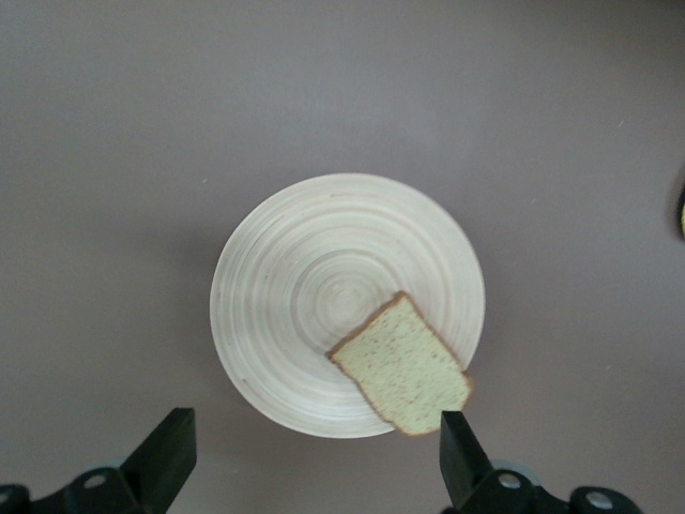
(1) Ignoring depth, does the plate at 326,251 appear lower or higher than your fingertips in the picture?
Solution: higher
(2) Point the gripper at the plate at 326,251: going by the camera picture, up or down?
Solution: up
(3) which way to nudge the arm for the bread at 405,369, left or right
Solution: right
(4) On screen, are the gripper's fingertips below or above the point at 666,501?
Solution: above
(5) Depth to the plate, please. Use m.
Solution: 0.461 metres
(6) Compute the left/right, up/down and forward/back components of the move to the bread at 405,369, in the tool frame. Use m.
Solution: 0.076 metres right, 0.084 metres down and 0.290 metres forward
